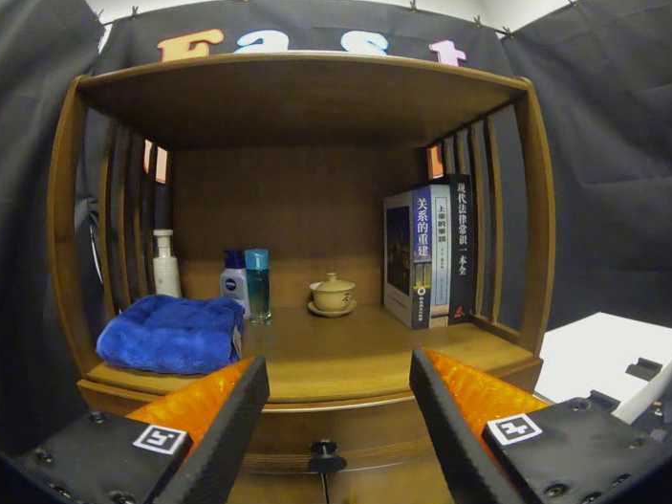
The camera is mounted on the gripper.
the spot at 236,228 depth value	618 mm.
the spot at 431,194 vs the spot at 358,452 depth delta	182 mm.
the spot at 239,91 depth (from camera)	322 mm.
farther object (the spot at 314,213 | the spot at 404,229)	The spot at 314,213.
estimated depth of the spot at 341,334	479 mm.
